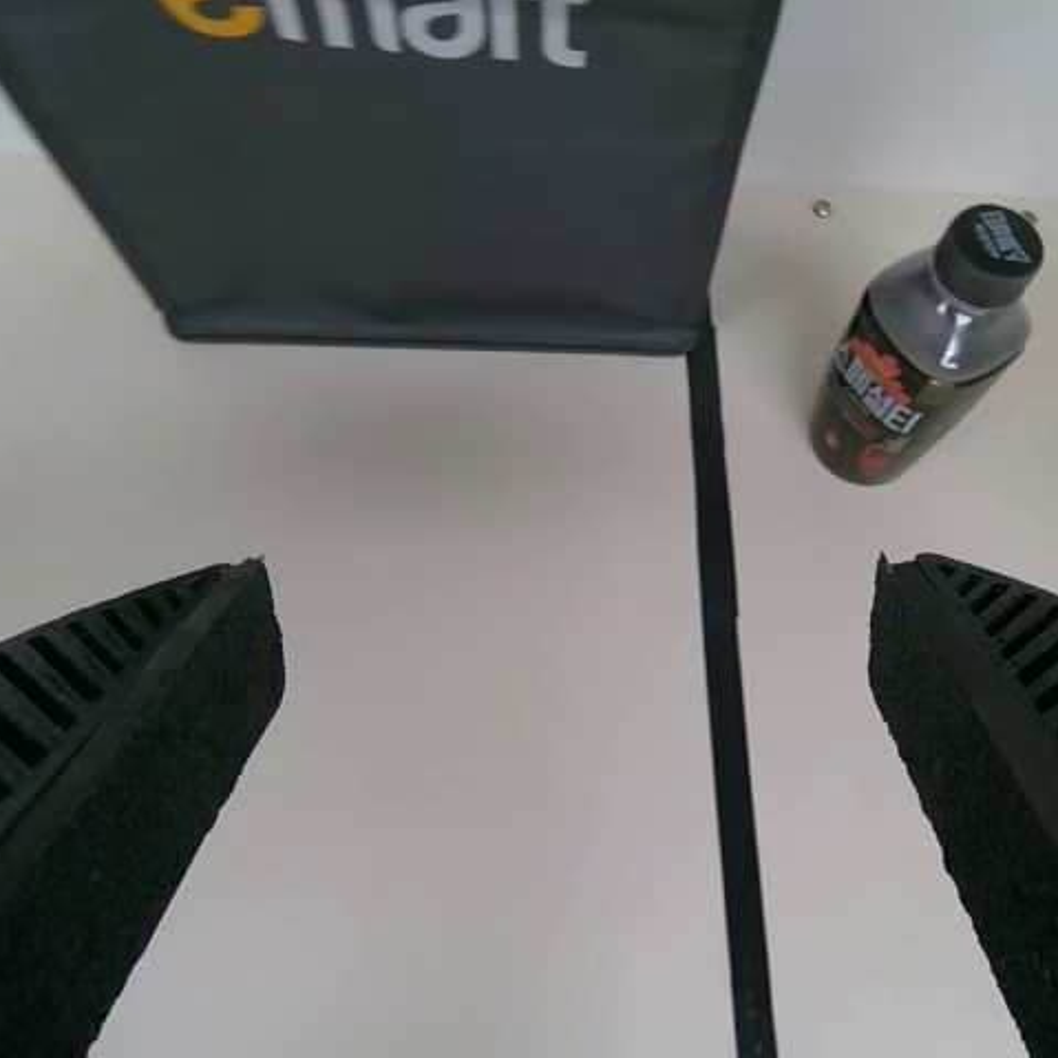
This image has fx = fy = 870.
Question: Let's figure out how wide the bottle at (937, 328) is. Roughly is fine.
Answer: Probably around 7 centimeters.

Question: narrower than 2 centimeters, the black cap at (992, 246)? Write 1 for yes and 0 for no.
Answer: 0

